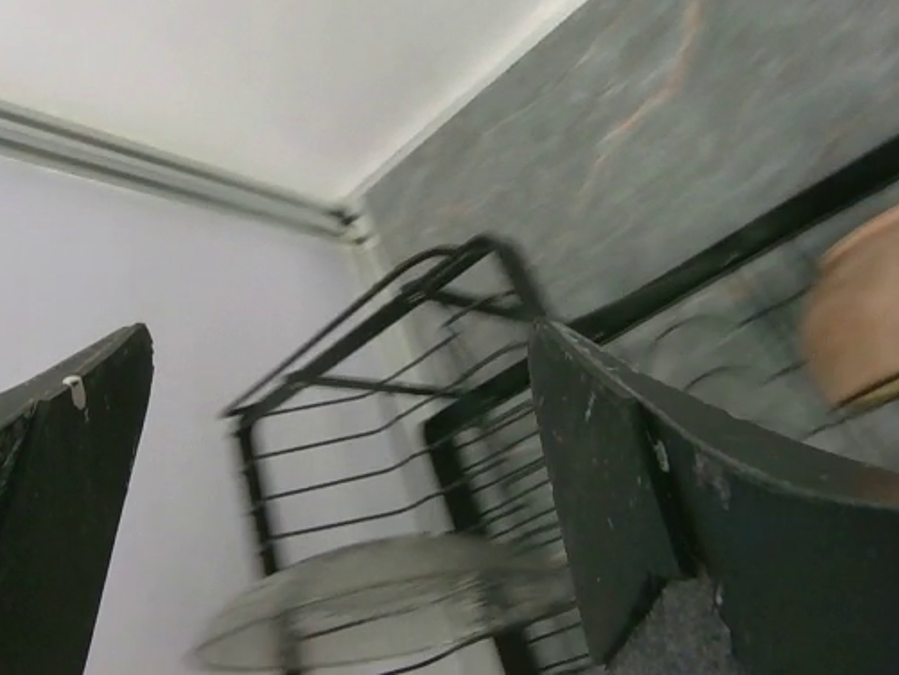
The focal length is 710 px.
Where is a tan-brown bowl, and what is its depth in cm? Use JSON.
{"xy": [862, 325], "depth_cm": 29.7}
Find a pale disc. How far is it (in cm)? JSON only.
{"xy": [374, 595], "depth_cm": 23.3}
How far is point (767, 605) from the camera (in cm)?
6.5
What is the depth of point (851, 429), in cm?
38.1
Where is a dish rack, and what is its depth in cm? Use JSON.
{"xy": [359, 428], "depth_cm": 61.7}
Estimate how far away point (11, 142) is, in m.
0.539
